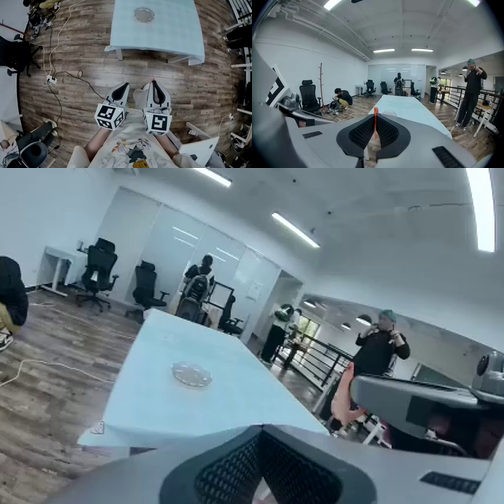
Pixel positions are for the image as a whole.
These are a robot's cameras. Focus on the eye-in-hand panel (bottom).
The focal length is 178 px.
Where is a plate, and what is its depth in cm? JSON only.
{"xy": [189, 375], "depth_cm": 62.3}
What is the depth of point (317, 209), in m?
3.249
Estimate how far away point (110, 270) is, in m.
2.173
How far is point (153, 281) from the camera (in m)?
2.999
